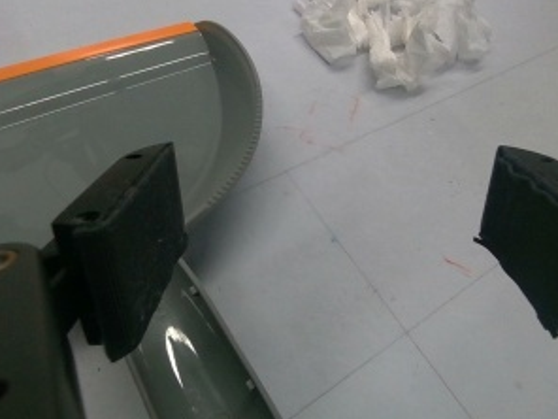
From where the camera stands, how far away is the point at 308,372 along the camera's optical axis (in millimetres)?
151

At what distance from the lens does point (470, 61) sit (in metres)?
0.26

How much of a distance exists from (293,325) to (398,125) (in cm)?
12.5

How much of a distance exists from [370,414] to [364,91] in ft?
0.55

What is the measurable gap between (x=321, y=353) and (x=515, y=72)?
221mm

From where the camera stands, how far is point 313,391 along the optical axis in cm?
14.8

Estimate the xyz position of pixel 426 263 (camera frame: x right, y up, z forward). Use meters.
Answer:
(0.066, -0.024, 0.178)

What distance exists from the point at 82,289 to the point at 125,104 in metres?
0.16

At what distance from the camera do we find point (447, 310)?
16.7 centimetres

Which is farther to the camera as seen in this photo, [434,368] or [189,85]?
[189,85]

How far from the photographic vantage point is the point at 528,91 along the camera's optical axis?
24.4 centimetres

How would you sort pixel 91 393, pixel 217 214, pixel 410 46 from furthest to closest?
pixel 410 46 > pixel 217 214 > pixel 91 393

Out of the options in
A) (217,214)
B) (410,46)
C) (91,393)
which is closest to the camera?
(91,393)

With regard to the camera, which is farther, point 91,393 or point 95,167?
point 95,167

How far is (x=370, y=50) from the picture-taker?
24.0 cm

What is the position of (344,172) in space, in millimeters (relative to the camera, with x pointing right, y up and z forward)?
(32, 18, 201)

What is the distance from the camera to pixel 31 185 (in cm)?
18.5

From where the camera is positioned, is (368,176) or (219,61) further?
(219,61)

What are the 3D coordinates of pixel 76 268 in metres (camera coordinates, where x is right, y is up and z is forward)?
(-0.036, -0.011, 0.075)

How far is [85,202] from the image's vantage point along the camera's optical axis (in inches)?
3.15

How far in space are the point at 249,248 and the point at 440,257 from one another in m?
0.09

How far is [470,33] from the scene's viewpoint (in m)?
0.24

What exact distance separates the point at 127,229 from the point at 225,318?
91 mm
